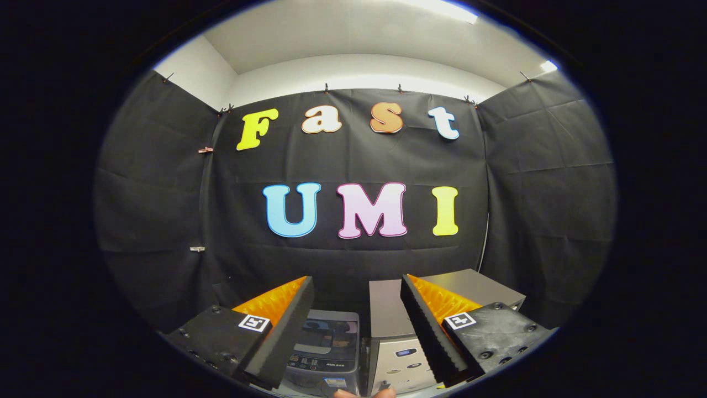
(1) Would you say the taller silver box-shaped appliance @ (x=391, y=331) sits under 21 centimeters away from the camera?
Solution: No
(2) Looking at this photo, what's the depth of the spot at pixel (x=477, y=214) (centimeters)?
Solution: 91.1 centimeters
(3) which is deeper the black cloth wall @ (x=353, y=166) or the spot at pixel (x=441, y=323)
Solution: The black cloth wall @ (x=353, y=166)
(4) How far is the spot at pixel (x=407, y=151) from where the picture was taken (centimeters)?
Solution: 95.2 centimeters
